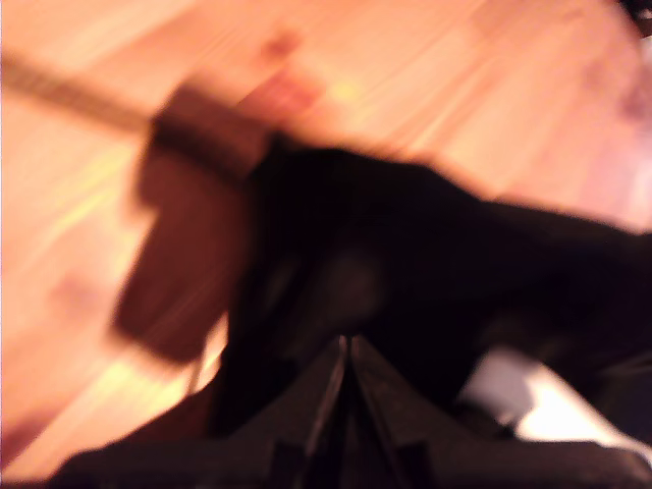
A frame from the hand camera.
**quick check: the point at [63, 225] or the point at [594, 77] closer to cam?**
point at [63, 225]

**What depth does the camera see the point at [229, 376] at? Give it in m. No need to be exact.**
0.18

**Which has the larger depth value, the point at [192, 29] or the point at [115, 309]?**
point at [192, 29]

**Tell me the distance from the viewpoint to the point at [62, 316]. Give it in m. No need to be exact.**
0.16

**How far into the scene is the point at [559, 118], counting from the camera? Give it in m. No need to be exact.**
0.34

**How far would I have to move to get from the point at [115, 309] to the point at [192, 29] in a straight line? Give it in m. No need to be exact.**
0.13

